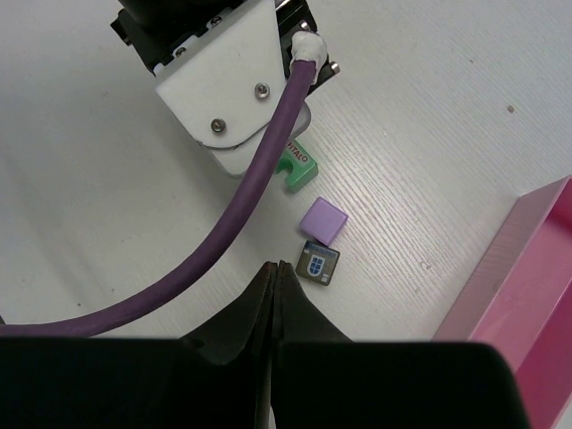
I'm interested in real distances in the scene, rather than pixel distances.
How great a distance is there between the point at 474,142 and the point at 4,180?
44.3cm

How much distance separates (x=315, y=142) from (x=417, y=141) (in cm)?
9.0

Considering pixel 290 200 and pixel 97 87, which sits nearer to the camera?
pixel 290 200

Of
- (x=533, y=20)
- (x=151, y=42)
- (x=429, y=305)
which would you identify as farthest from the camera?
(x=533, y=20)

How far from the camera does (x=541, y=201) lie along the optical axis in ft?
0.913

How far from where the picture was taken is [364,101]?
359mm

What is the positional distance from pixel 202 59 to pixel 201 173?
0.767ft

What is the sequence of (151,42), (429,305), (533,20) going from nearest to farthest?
(151,42), (429,305), (533,20)

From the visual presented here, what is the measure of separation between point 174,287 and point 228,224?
0.026m

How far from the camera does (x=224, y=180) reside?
36.3 centimetres

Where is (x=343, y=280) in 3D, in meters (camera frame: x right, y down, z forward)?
(0.050, 0.057, 0.339)

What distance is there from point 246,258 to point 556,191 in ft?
0.798

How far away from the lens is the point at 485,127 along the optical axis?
34.4cm

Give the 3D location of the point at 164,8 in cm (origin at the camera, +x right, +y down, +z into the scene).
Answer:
(-5.5, -9.3, 18.1)

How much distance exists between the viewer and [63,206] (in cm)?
37.7

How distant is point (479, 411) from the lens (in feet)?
0.096

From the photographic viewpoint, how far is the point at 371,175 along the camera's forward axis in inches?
13.75

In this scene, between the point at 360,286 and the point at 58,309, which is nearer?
the point at 360,286

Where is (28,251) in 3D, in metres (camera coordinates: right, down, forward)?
(-0.243, 0.035, 0.375)

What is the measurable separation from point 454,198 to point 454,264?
0.185ft

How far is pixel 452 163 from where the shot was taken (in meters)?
0.343

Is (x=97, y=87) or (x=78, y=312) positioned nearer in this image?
(x=78, y=312)

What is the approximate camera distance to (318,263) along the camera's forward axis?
0.314 metres
